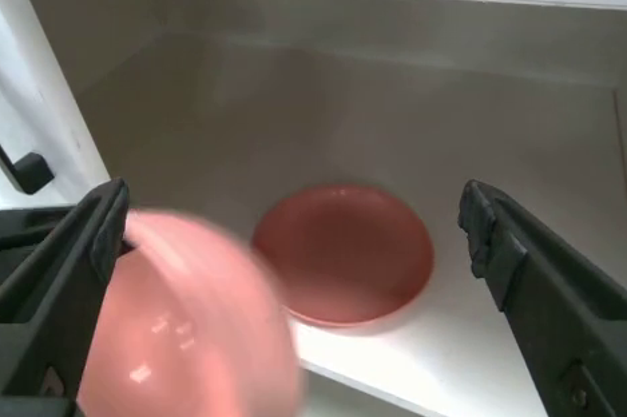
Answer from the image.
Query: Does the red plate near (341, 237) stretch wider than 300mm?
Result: No
